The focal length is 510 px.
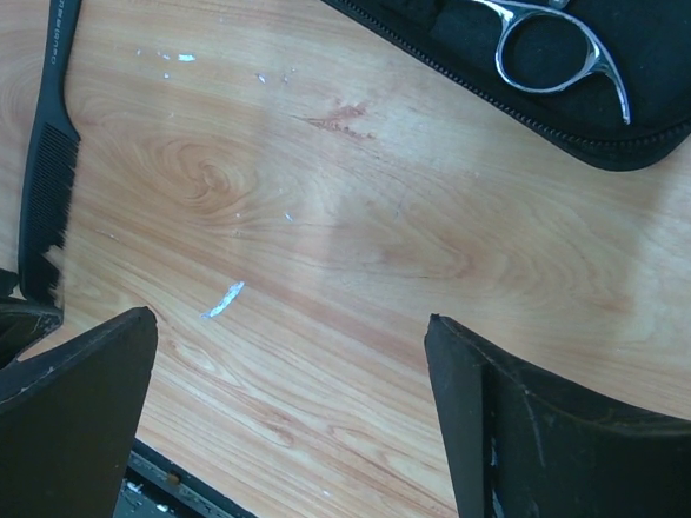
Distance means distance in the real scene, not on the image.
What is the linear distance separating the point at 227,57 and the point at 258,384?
0.14m

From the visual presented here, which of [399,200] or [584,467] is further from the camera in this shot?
[399,200]

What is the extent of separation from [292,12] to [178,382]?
0.18 meters

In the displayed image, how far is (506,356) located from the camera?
0.11m

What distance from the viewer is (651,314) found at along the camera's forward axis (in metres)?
0.16

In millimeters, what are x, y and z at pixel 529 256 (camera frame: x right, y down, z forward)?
(60, -1, 170)

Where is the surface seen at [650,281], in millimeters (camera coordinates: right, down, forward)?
(91, 7, 157)

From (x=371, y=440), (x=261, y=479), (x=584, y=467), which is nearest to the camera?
(x=584, y=467)

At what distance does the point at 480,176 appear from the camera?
0.556ft

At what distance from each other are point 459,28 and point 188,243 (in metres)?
0.14

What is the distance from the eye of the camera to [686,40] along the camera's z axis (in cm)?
13.2

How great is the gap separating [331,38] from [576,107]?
8.5cm

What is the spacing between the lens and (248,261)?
0.22 metres

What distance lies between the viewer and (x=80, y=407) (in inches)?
3.82

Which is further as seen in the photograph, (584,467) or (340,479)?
(340,479)

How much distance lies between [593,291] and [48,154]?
0.850ft

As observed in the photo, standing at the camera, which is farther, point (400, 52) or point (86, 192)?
point (86, 192)

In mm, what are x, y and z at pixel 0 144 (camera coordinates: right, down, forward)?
(-195, -65, 270)

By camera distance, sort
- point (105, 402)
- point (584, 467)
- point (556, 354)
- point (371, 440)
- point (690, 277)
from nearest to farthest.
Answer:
point (584, 467) → point (105, 402) → point (690, 277) → point (556, 354) → point (371, 440)

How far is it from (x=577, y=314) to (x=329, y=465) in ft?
0.42

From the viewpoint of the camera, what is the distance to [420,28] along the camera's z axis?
0.510ft

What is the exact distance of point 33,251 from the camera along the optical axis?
280 millimetres

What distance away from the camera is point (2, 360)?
0.819 feet
